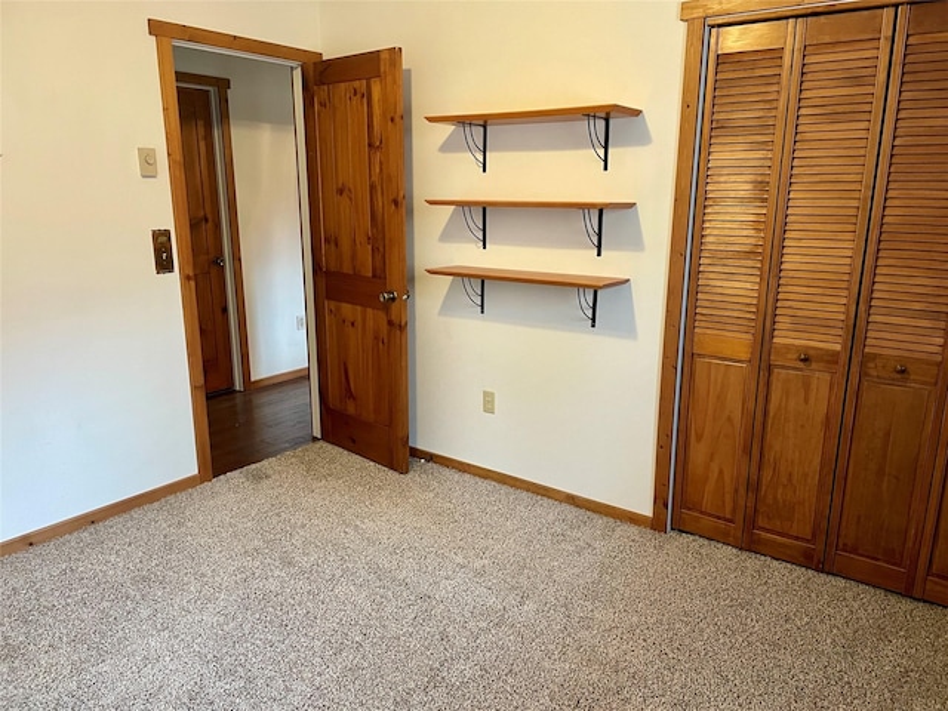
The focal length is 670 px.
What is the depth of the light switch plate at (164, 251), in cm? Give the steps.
Edge pixels: (160, 229), (165, 274)
Physical size: about 19.8 cm
Size in pixels = sqrt((165 - 160)^2 + (274 - 229)^2) = 45 px
Distance from the camera = focal length * physical size / size in pixels = 670 * 19.8 / 45 = 294.8 cm
